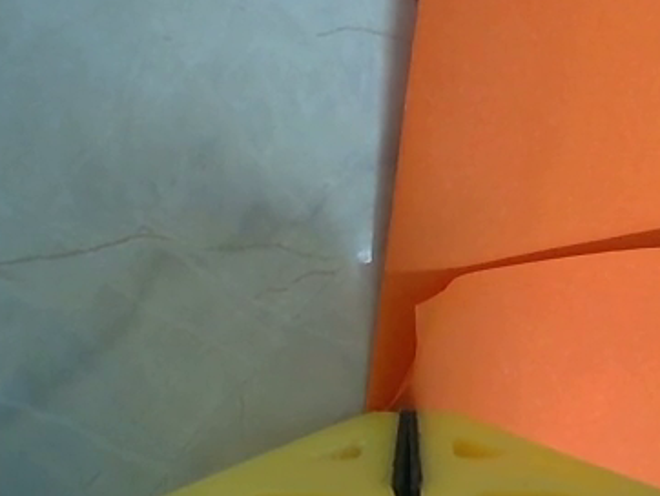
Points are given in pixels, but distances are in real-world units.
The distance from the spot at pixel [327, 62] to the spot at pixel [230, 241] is 2.2 cm.
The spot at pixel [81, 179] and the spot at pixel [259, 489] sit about 3.5 cm from each other.
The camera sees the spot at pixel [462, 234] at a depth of 8.9 cm.
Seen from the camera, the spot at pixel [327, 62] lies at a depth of 7.5 cm.
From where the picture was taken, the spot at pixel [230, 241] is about 7.8 cm away.
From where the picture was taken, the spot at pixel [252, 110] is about 7.4 cm away.
